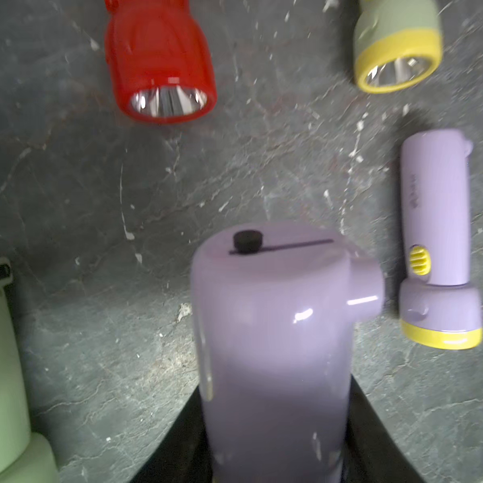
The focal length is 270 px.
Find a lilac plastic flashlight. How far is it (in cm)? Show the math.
Pixel: (439, 299)
Opposite edges: (430, 131), (443, 348)
Size in the image = sqrt((443 - 430)^2 + (348 - 131)^2) = 217 px
True size: about 12.0 cm
Distance = focal length * true size / size in the image = 270 * 12.0 / 217 = 14.9 cm
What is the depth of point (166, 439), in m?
0.070
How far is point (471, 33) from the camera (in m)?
0.199
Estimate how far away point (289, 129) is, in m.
0.170
